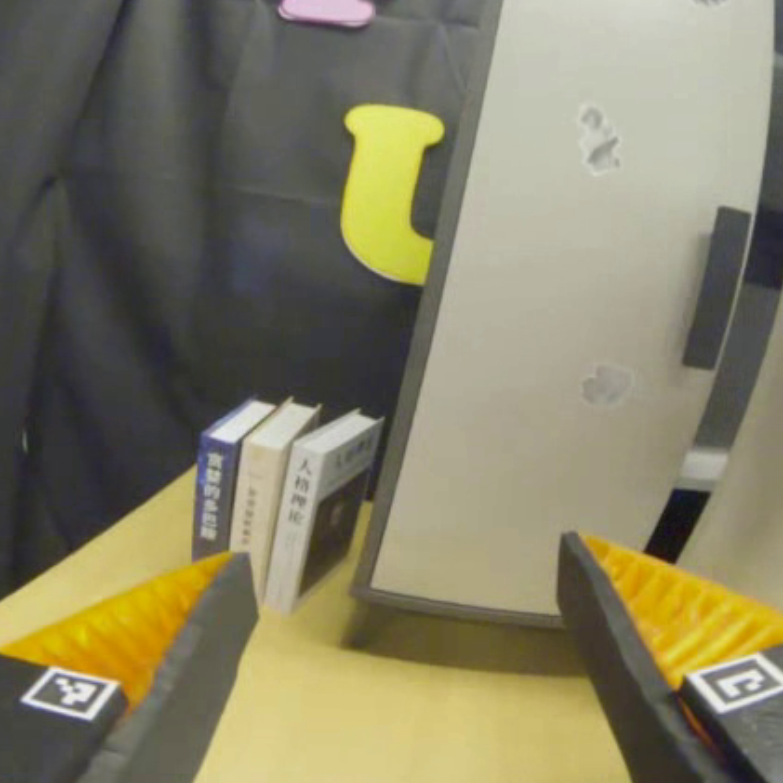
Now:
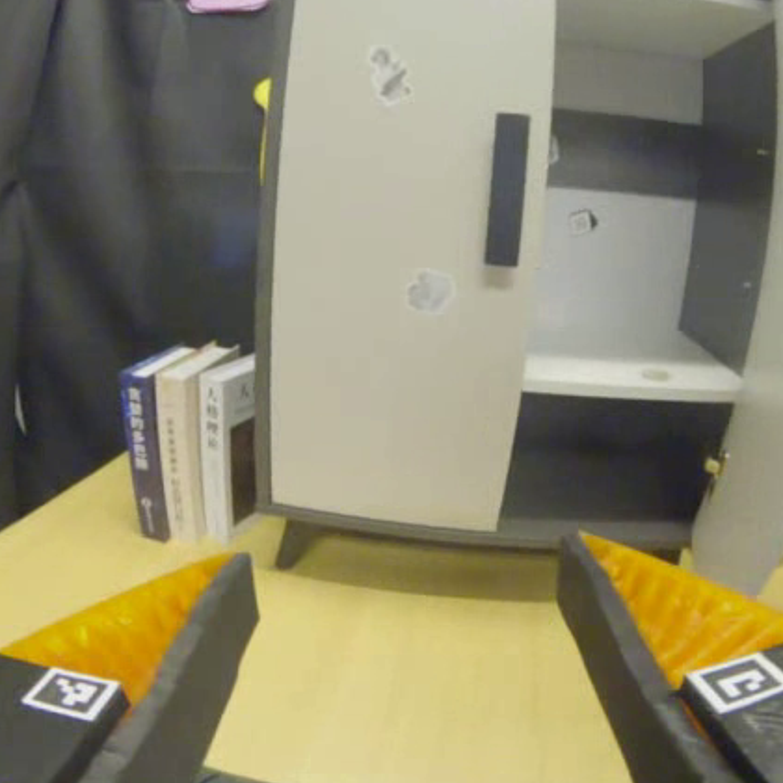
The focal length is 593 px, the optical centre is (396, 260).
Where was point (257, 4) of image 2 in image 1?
[358, 21]
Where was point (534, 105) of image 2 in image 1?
[745, 199]
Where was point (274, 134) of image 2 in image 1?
[449, 183]
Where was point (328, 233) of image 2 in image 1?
[505, 311]
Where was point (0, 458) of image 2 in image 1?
[4, 493]
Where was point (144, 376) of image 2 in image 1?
[228, 441]
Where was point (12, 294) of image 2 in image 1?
[36, 304]
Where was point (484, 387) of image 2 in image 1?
[638, 486]
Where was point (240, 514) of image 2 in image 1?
[306, 587]
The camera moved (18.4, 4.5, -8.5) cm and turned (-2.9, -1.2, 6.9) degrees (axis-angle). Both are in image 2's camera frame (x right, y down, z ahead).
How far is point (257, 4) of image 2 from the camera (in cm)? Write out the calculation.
Same point in image 1: (358, 21)
Lens distortion: too large to triangulate
Depth by eye ≈ 118.3 cm
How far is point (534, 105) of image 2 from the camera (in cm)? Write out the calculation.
Same point in image 1: (745, 199)
Lens distortion: too large to triangulate
Depth by eye ≈ 55.7 cm
